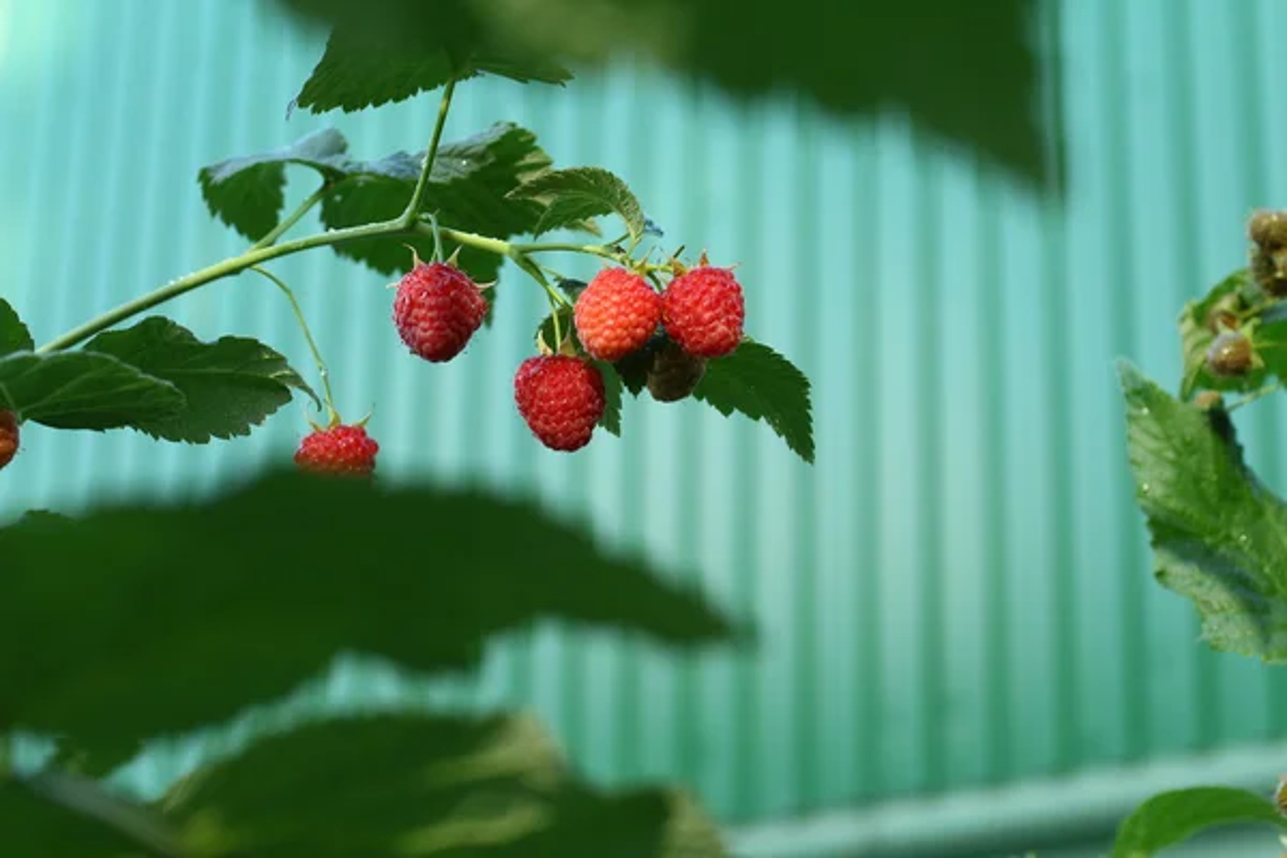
The raspberry at pixel [438, 309] to the raspberry stem at pixel [309, 339], how far? I need it in m. Roughly is fine. Return JSON.
Answer: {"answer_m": 0.04}
Please estimate how far the green stem at pixel [217, 273] lies from the green leaf at pixel [204, 378]. I need it in m. Roughly is fine. Return JSON.
Answer: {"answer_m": 0.03}
Let me know the depth of the green leaf at pixel [204, 378]. I need it in m. Roughly is fine. Return JSON.
Answer: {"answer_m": 0.48}
